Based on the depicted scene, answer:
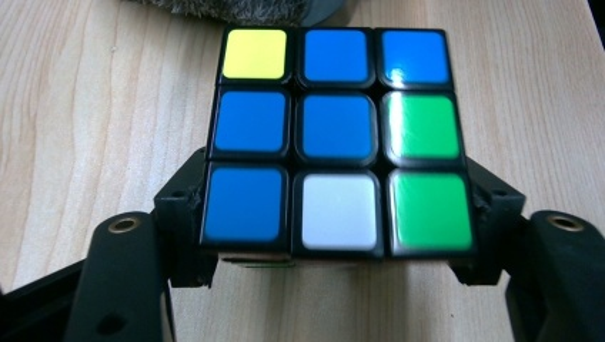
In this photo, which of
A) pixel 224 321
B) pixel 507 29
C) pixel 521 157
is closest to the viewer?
pixel 224 321

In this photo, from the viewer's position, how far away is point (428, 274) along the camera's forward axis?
11.0 centimetres

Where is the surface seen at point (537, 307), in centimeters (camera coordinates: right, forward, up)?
(4.4, 5.7, -2.5)

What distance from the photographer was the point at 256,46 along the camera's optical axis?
0.070m

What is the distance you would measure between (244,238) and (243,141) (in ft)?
0.063

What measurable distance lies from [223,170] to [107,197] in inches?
3.48

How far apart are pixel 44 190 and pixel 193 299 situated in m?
0.077

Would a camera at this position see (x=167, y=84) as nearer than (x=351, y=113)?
No

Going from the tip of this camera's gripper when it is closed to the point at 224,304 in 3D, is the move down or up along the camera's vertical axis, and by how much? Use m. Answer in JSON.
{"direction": "down", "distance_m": 0.045}

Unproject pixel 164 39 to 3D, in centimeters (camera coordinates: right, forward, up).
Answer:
(-6.8, 15.2, 6.5)

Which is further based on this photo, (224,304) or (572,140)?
(572,140)

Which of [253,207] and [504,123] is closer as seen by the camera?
[253,207]

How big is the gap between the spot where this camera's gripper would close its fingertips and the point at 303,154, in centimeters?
5.2

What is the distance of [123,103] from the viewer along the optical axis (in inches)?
5.46

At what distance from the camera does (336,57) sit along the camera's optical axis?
0.067 m

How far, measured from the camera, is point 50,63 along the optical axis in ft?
0.484

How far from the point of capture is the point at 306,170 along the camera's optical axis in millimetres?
59

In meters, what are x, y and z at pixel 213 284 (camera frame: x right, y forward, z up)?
(-0.032, 0.110, -0.040)

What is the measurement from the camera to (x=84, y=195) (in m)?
0.123

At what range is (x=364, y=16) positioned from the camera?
0.156m

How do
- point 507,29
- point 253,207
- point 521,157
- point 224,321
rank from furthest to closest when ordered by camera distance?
point 507,29 → point 521,157 → point 224,321 → point 253,207

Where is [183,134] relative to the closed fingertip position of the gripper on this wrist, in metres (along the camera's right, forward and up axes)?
(-0.061, 0.021, 0.018)

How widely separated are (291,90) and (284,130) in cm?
1.0

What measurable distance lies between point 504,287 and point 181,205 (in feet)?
0.366

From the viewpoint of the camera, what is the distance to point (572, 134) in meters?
0.130

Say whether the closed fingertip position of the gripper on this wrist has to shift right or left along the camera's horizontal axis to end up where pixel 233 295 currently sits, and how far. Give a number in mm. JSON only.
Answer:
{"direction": "left", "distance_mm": 34}

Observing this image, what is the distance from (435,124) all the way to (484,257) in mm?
30
